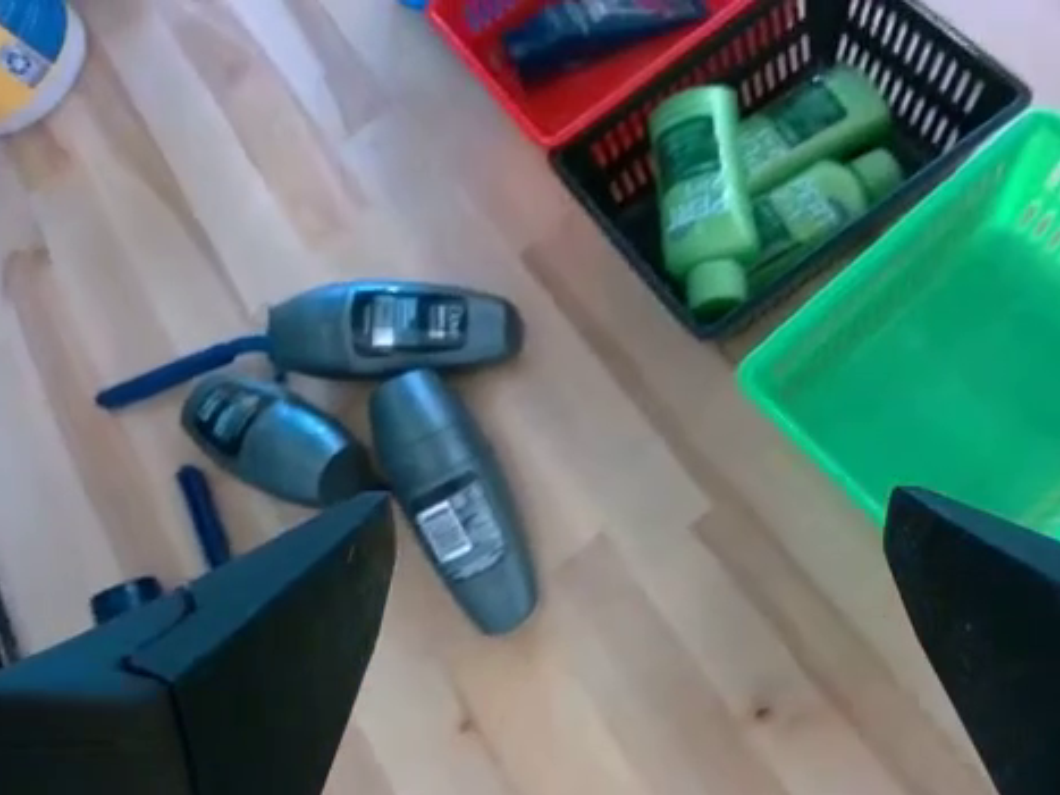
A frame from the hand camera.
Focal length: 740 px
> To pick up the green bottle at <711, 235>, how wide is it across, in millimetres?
About 33 millimetres
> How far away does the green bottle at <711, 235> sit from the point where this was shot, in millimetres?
About 281 millimetres
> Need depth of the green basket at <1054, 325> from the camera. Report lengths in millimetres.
About 294 millimetres
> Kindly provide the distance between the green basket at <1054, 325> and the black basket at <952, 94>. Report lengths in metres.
About 0.102 metres
